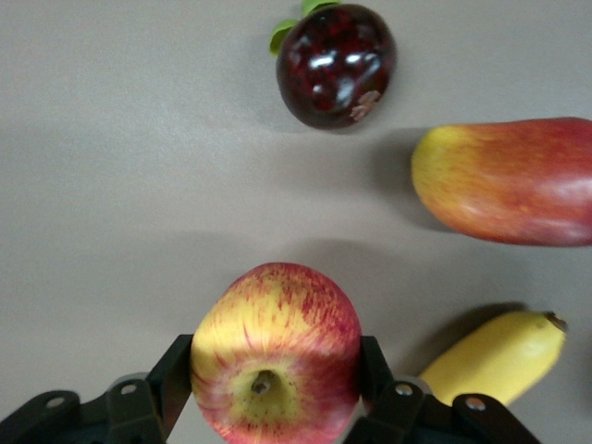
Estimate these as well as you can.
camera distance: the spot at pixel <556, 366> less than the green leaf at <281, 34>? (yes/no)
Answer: no
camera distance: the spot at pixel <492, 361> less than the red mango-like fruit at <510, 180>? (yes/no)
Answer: no
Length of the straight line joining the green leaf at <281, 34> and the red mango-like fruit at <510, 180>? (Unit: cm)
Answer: 13.5
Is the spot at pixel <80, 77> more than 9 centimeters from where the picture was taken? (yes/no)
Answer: yes
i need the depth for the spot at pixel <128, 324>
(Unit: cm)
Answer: 25.8
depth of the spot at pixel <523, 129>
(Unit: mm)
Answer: 176
